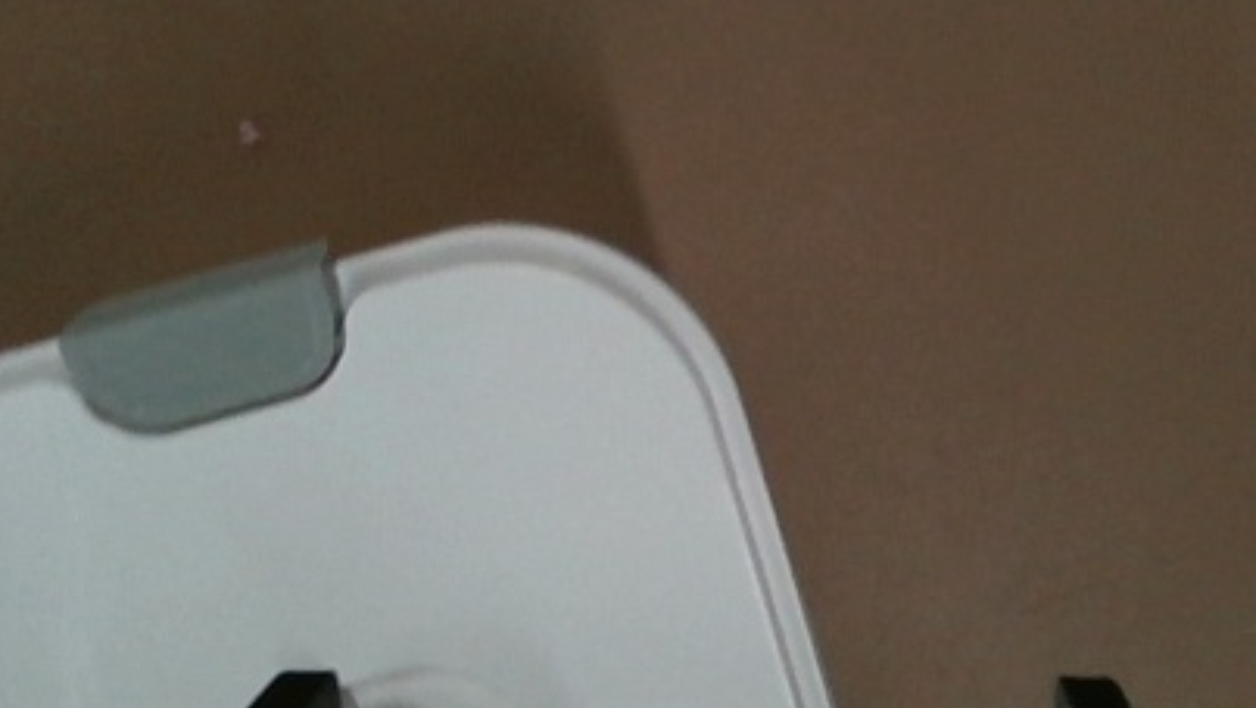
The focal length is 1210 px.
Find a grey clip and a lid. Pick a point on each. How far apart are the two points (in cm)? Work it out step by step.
Grey clip: at (204, 338), depth: about 28.2 cm
Lid: at (487, 456), depth: about 29.7 cm
Offset across the image: about 7.0 cm
Depth offset = 29.7 - 28.2 = 1.5 cm
Straight-line distance = sqrt(offset across the image^2 + depth offset^2) = sqrt(7.0^2 + 1.5^2) = 7.2 cm
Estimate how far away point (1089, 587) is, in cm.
46.6
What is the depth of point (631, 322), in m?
0.29
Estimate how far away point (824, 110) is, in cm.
44.0
